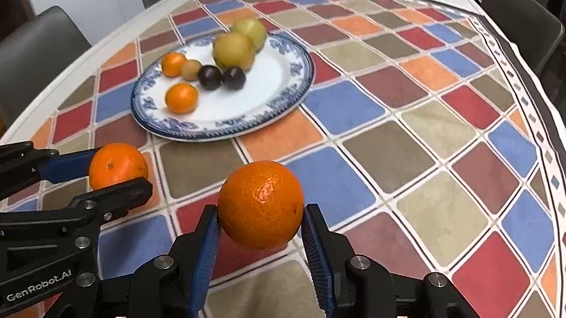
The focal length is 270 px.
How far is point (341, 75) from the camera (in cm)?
30.0
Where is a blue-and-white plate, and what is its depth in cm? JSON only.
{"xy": [279, 78], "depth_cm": 29.7}
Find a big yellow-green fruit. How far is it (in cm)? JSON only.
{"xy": [234, 48], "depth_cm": 28.7}
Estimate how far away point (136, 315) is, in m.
0.05
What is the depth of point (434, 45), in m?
0.34
